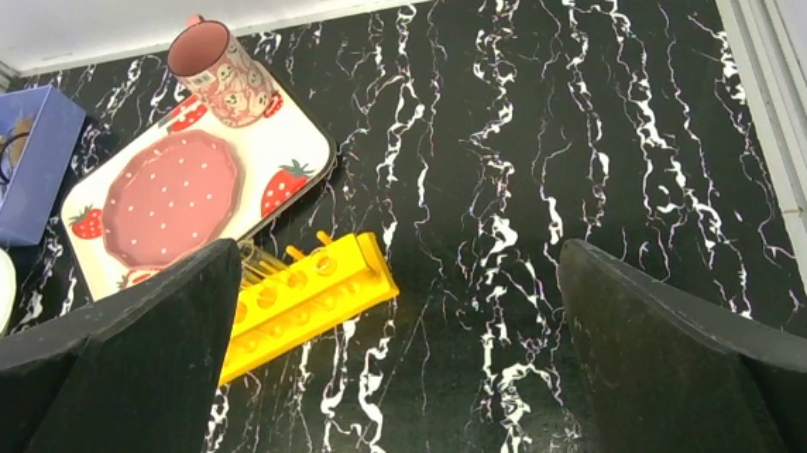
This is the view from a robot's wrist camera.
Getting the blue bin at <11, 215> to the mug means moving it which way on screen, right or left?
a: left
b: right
b
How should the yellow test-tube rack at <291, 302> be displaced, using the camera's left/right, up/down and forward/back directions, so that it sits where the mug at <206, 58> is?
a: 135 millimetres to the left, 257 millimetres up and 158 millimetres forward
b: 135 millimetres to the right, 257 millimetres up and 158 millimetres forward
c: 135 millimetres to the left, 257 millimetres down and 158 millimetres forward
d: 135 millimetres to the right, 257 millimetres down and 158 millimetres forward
a
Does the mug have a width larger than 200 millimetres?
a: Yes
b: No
b
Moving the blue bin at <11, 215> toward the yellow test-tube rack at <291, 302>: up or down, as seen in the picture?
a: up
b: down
b
